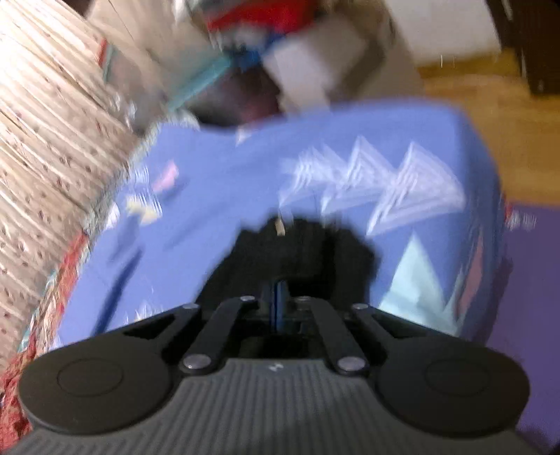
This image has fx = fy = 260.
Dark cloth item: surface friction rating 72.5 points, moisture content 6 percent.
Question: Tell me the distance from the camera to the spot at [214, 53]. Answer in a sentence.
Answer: Along the camera's viewing axis, the spot at [214, 53] is 44.0 cm out.

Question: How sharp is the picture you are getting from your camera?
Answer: It is soft and blurry, especially in the background.

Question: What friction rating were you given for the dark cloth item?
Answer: Its surface friction rating is 72.5 points.

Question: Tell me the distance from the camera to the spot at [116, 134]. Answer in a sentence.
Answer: Looking through the camera, the spot at [116, 134] is about 109.7 cm away.

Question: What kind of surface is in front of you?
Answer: It looks like a soft surface, possibly a bed, covered in patterned fabric.

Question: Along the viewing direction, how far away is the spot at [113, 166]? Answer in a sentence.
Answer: The camera's distance to the spot at [113, 166] comes out to 114.5 cm.

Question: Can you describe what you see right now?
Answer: My dark gripper is in front of a crumpled black cloth item lying on blue fabric with white triangular patterns, with blurry clutter behind it.

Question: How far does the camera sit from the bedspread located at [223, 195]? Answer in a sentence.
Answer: In camera coordinates, the bedspread located at [223, 195] has a depth of 38.1 cm.

